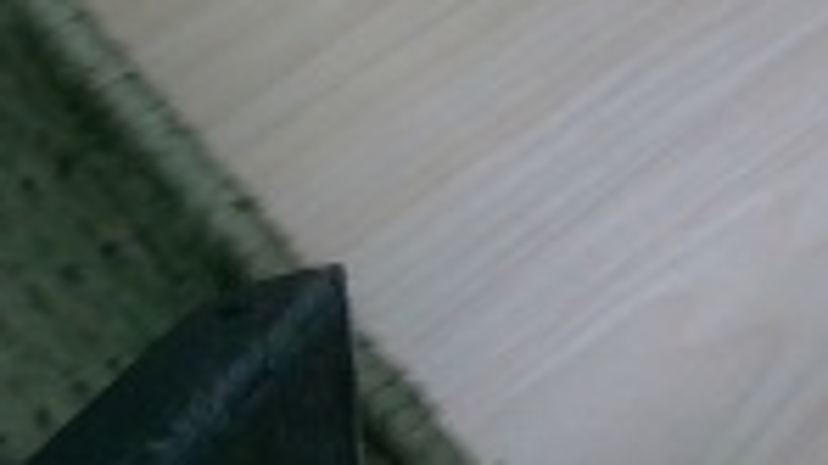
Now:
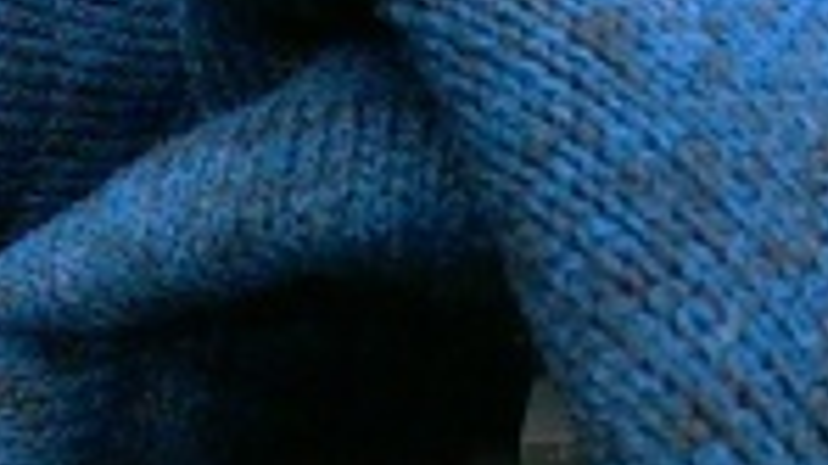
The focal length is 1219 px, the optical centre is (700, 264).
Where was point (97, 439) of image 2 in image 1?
out of view
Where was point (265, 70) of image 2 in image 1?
out of view
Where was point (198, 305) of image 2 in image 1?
out of view
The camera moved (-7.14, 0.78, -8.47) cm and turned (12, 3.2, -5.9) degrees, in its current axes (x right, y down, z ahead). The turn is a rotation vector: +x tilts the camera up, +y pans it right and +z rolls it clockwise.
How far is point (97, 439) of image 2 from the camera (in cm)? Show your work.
Same point in image 1: out of view, so can't triangulate
Depth ≈ 8.6 cm
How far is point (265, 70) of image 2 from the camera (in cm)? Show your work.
Same point in image 1: out of view, so can't triangulate
Depth ≈ 8.7 cm
